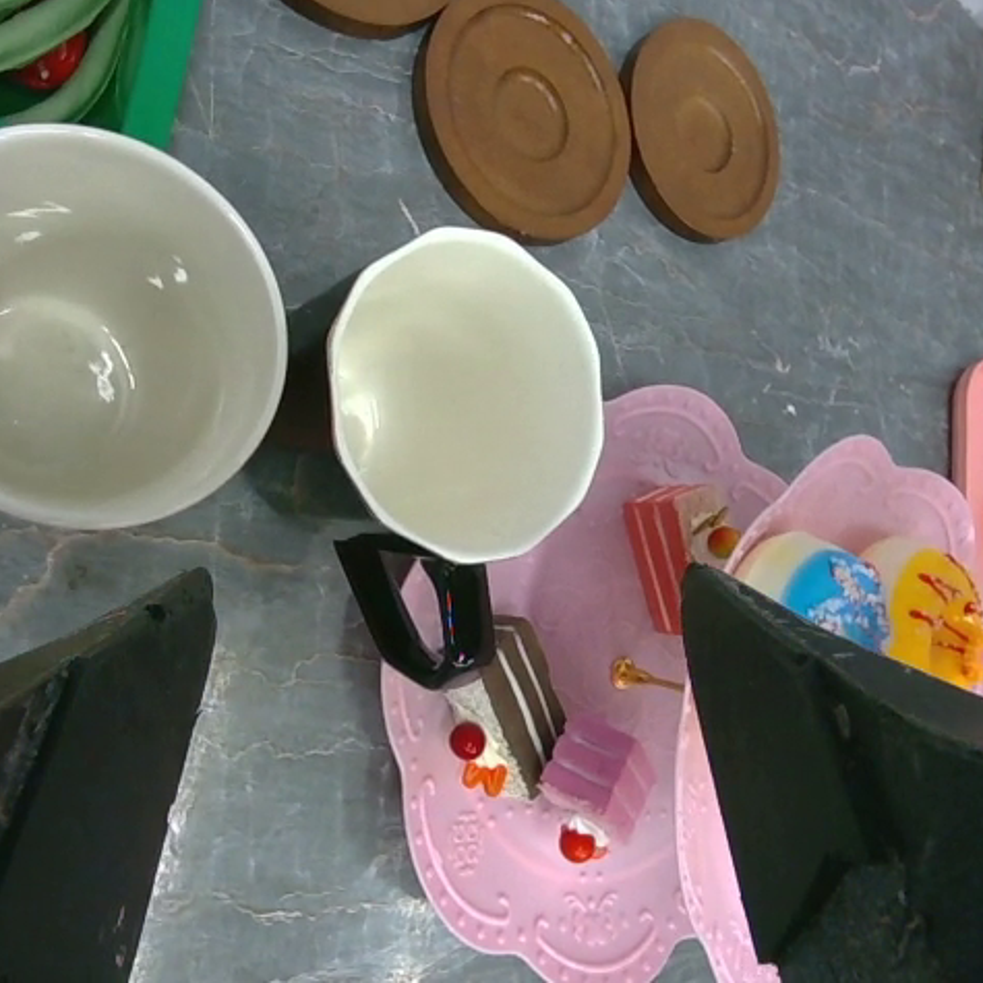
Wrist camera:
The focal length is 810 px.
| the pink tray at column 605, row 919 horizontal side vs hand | right |
